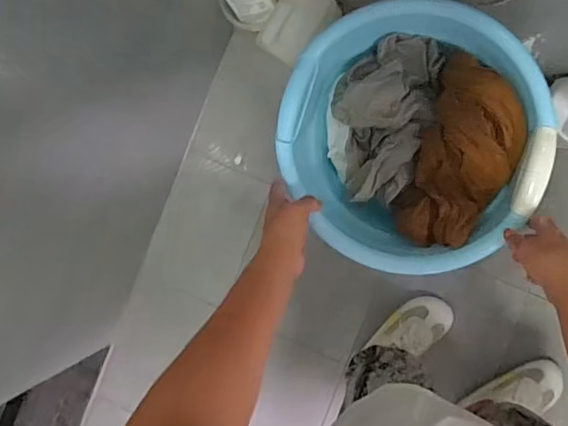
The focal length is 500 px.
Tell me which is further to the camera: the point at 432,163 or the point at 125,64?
the point at 125,64

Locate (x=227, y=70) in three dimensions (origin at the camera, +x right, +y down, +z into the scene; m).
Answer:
(-0.118, -0.326, 1.124)

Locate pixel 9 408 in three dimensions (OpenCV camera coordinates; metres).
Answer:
(-0.606, 0.432, 1.363)

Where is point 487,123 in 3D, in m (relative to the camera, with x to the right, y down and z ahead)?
(0.261, -0.115, 0.592)

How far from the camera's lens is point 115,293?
1181mm

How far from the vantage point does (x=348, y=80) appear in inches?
26.04

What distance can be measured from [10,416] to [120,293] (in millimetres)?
424

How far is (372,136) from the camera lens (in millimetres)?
677

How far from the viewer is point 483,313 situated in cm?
104.1

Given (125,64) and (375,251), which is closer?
(375,251)

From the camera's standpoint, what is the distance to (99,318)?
117.3 cm

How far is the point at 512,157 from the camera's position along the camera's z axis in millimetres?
612

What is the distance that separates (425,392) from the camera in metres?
0.638

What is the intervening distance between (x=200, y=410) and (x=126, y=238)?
771 mm

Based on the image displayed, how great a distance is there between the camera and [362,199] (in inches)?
26.57

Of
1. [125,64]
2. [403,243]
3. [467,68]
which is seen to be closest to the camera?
[467,68]

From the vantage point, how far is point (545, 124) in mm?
572

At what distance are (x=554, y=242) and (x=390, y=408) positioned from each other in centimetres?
29.6

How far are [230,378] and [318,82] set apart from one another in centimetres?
39.4

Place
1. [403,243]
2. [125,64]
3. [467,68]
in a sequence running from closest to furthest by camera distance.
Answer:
[467,68]
[403,243]
[125,64]

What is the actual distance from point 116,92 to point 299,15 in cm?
34.3

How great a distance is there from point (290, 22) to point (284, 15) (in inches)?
0.76

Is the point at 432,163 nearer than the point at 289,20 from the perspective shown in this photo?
Yes
